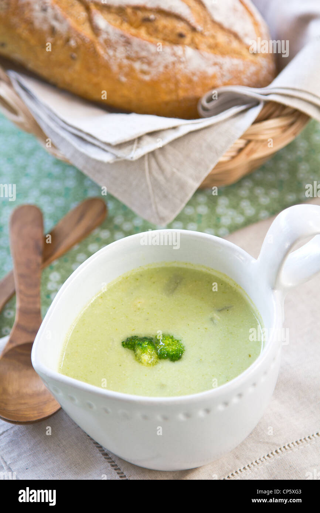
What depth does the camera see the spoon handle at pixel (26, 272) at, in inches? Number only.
19.8
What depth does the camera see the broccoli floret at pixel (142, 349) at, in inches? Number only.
15.0
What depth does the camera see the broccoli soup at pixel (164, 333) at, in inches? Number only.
15.5
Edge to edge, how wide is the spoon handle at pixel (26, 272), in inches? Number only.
0.7
